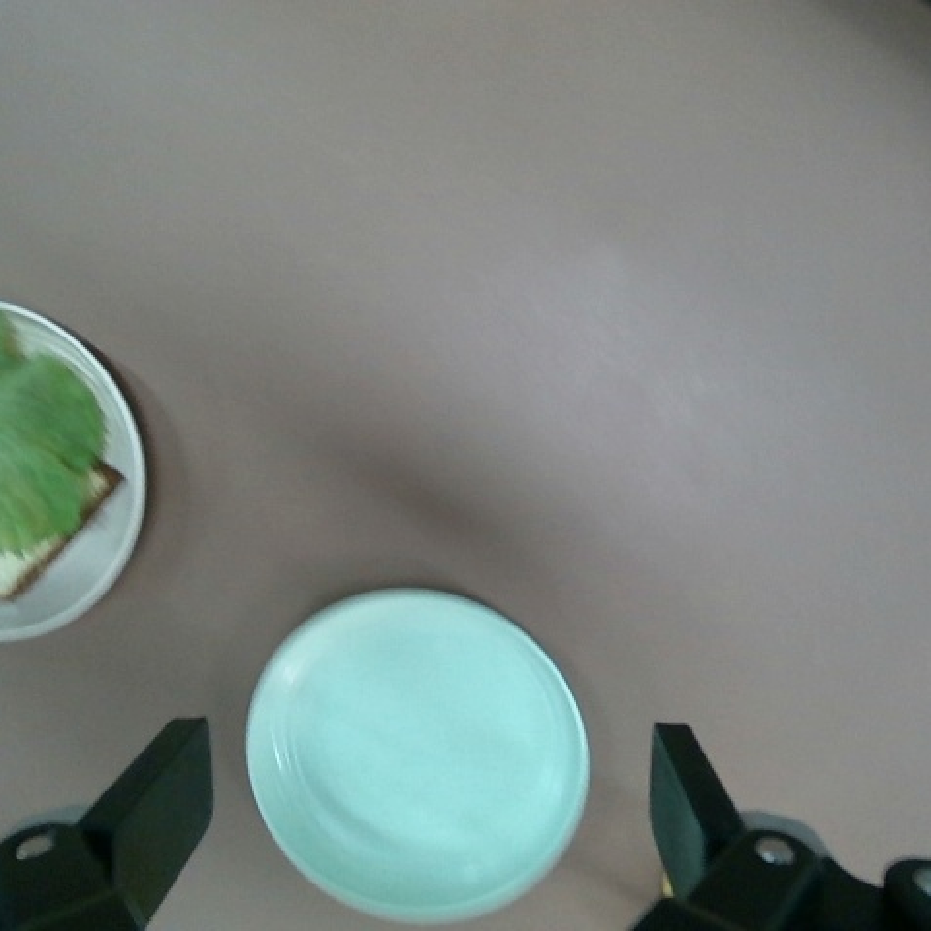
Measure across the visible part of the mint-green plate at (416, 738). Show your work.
True size ≈ 20.0 cm
Opposite edges: (249, 756), (586, 756)
Size in pixels = 586 − 249 = 337 px
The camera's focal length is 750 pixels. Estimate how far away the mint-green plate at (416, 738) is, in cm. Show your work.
Depth = focal length × true size ÷ size in pixels = 750 × 20.0 ÷ 337 = 44.5 cm
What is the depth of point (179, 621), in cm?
46.3
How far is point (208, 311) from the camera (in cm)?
44.2
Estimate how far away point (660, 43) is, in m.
0.412
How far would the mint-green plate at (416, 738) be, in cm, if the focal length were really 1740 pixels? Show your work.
Depth = focal length × true size ÷ size in pixels = 1740 × 20.0 ÷ 337 = 103.3 cm
